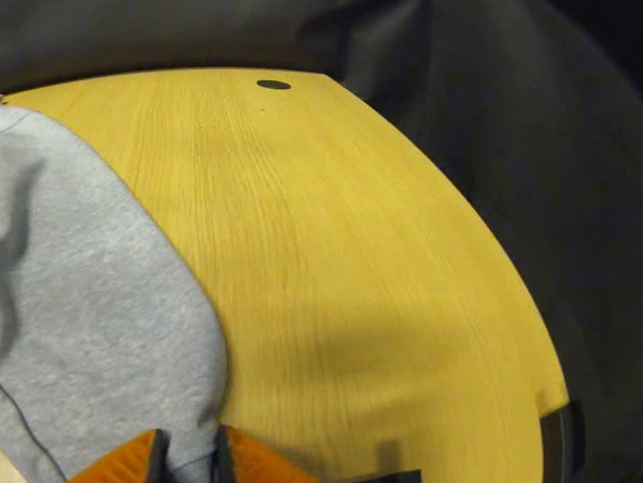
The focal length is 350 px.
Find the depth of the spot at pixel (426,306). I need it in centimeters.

21.9

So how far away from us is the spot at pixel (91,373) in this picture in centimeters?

12.3

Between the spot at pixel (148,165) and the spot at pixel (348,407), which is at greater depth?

spot at pixel (148,165)

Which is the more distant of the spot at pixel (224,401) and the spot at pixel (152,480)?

spot at pixel (224,401)

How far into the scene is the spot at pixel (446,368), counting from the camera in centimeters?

18.7

